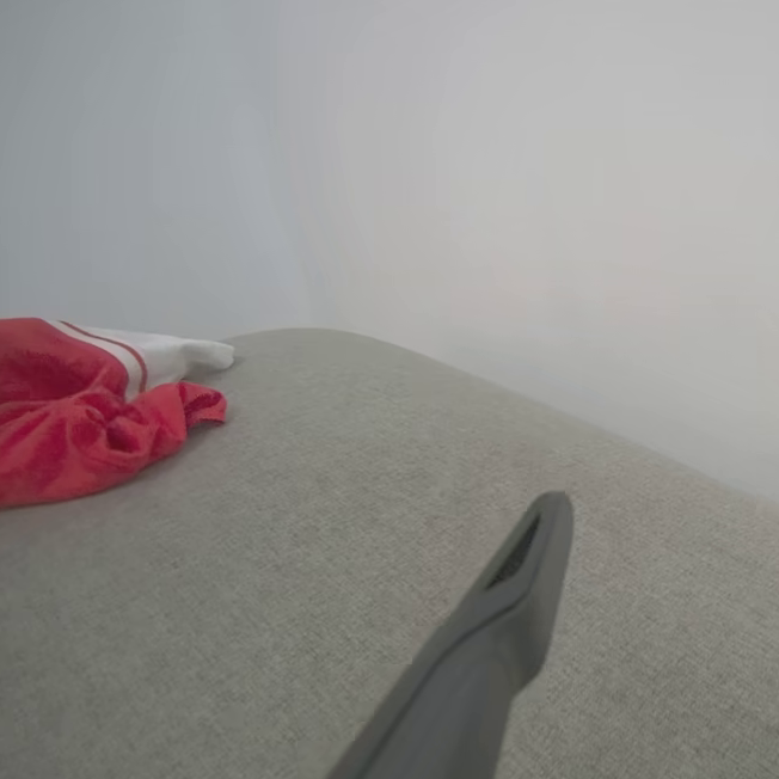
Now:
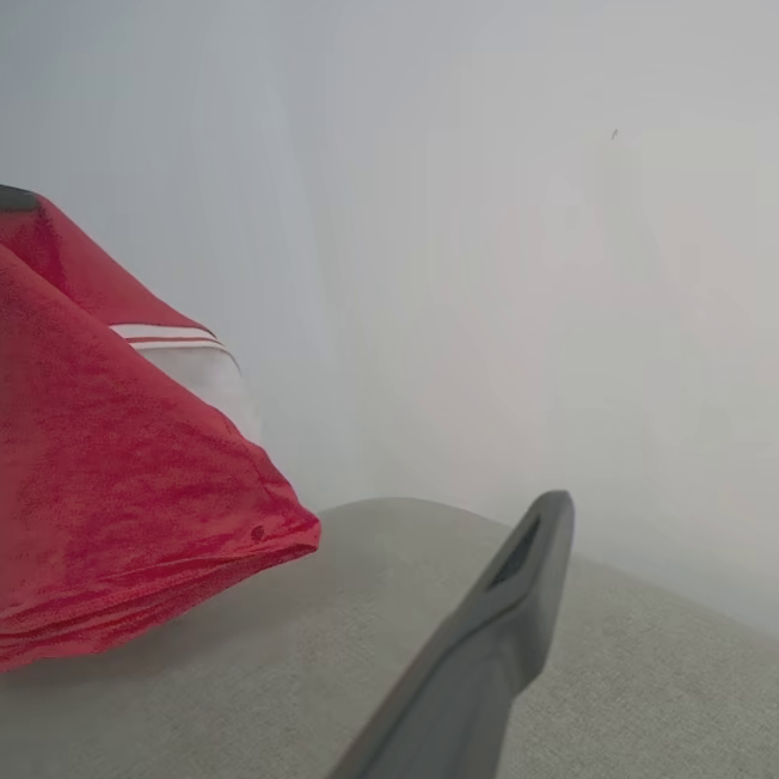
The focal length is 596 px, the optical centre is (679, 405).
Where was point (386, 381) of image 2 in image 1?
[321, 219]
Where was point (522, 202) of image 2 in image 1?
out of view
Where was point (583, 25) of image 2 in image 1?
out of view
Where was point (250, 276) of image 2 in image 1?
[162, 92]
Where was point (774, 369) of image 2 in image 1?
[748, 182]
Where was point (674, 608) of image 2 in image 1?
[607, 463]
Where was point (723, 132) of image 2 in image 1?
out of view
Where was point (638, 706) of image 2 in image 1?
hidden
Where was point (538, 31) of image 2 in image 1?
out of view
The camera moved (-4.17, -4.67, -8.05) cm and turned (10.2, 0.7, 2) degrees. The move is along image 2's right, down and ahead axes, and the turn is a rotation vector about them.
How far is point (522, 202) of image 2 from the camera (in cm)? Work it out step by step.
Match in image 1: out of view, so can't triangulate
Depth: about 57.6 cm
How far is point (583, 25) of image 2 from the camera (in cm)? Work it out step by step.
Match in image 1: out of view, so can't triangulate
Depth: about 49.0 cm
